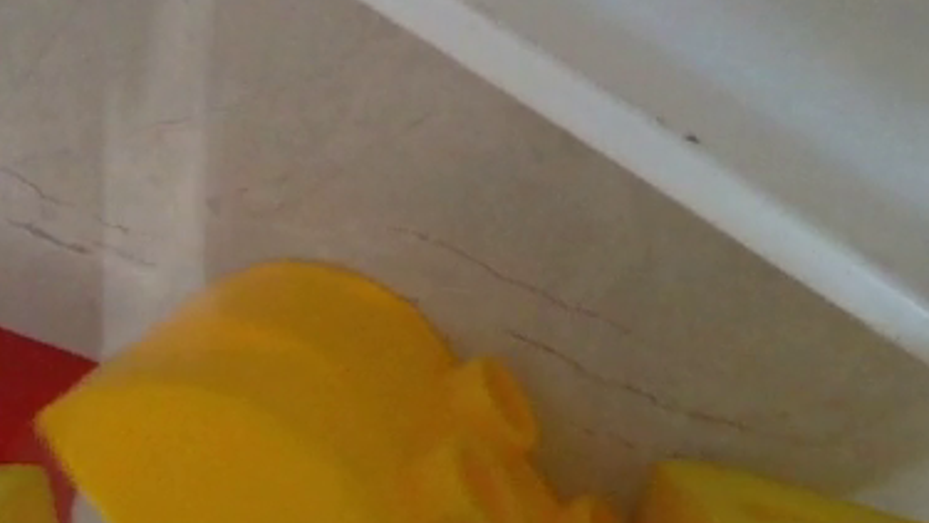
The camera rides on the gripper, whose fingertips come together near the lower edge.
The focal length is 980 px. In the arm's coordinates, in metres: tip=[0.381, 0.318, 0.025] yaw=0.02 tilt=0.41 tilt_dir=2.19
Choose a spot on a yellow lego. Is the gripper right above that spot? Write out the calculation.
Yellow lego: at (320, 484)
Where the gripper would land: (343, 514)
Offset right in the picture ≈ 0.004 m
Offset up in the picture ≈ 0.013 m
Picture right, in the arm's axes = (cos(yaw), sin(yaw)) = (cos(0.02), sin(0.02)) = (1.000, 0.020)
Picture up, in the arm's axes = (-sin(yaw), cos(yaw)) = (-0.020, 1.000)
Move = offset right · picture right + offset up · picture up = 0.004 · (1.000, 0.020) + 0.013 · (-0.020, 1.000) = (0.004, 0.013) m
Goal = tip + move = (0.381, 0.318) + (0.004, 0.013) = (0.385, 0.331) m
Length of the move = √(0.004² + 0.013²) = 0.014 m
Lined up (within 0.02 m)? 0.014 < 0.02, so yes
